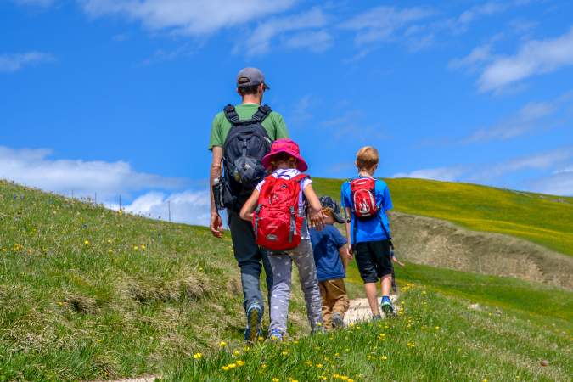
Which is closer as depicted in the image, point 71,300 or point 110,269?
point 71,300

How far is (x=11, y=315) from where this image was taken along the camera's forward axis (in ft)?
26.3

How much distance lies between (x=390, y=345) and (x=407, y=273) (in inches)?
1300

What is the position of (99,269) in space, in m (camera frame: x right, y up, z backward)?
(-3.12, -1.31, -10.80)

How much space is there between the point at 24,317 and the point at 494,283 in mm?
34139

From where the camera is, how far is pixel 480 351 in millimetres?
10609

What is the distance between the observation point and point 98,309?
9.53 meters

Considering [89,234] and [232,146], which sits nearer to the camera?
[232,146]

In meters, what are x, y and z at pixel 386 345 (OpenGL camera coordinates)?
(1.28, -1.97, -8.24)

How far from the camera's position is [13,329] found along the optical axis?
25.3 ft

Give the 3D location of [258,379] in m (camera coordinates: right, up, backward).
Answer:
(-0.25, -1.65, -5.69)

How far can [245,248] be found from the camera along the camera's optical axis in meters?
9.04

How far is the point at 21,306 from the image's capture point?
322 inches

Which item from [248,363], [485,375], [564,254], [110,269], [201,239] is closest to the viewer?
[248,363]

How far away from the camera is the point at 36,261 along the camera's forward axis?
33.9 ft

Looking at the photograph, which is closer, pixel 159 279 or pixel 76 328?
pixel 76 328

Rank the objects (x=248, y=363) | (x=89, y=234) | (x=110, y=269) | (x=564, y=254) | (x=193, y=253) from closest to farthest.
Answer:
1. (x=248, y=363)
2. (x=110, y=269)
3. (x=89, y=234)
4. (x=193, y=253)
5. (x=564, y=254)

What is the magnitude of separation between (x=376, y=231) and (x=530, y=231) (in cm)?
5417

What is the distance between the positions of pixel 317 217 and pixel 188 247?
1005 cm

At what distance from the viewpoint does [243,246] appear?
9.05 m

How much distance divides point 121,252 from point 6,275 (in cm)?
333

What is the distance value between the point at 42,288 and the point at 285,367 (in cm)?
444

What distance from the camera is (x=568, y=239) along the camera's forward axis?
55.2 metres
